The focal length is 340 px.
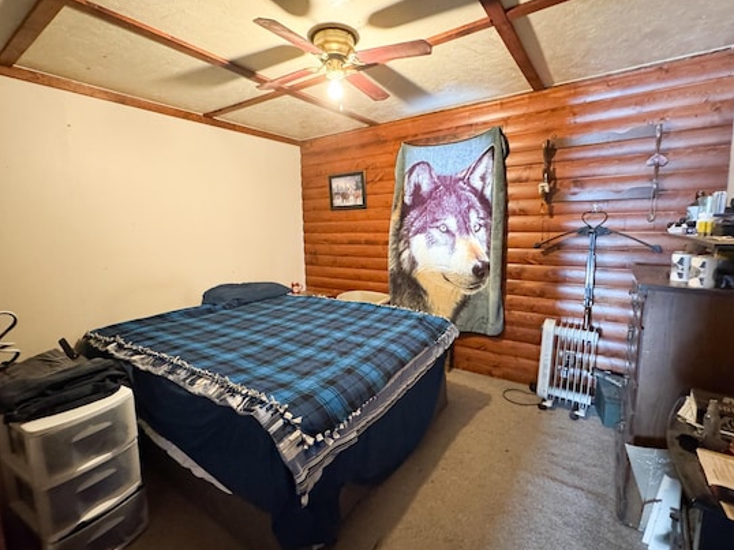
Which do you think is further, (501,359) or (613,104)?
(501,359)

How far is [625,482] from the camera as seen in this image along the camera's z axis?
156 centimetres

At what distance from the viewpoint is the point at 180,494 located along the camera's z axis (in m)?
1.81

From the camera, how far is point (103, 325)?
2627 millimetres

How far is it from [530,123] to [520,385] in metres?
2.19

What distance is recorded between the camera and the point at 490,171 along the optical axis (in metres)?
2.81

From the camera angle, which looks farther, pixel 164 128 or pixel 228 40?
pixel 164 128

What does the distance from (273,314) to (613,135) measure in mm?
2840

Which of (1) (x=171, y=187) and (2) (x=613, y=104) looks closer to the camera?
(2) (x=613, y=104)

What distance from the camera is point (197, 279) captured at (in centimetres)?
322

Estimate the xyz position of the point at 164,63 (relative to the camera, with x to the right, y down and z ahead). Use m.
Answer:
(-1.29, -1.35, 2.12)

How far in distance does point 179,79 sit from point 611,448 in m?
3.77

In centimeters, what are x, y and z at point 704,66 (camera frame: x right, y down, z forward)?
(209, -130, 203)

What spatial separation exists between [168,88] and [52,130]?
0.81 m

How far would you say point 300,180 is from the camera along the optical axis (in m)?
4.17

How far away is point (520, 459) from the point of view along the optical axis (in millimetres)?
2032

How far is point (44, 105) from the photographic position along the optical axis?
7.38 feet

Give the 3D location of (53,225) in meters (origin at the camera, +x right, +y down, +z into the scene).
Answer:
(-2.17, -0.35, 2.35)

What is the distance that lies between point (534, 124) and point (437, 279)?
1.51 meters

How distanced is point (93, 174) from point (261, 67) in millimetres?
1514

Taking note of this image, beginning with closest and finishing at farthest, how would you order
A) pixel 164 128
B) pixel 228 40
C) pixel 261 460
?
pixel 261 460
pixel 228 40
pixel 164 128

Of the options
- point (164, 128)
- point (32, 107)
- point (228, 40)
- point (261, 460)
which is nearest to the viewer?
point (261, 460)

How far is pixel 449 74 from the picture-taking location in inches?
91.0
